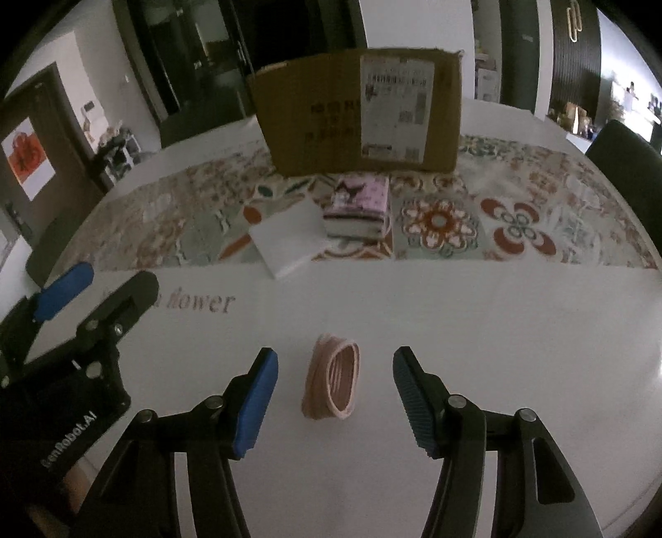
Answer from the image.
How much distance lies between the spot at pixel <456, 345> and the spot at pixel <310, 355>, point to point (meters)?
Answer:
It comes to 0.102 m.
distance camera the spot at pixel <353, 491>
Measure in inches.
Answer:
About 4.5 in.
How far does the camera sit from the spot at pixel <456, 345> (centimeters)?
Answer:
Estimated at 15.7 cm.
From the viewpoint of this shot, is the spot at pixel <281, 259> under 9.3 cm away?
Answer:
No
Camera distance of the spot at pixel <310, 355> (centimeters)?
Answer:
17.3 cm from the camera.
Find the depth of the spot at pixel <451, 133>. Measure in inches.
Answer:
Maybe 8.8 in.
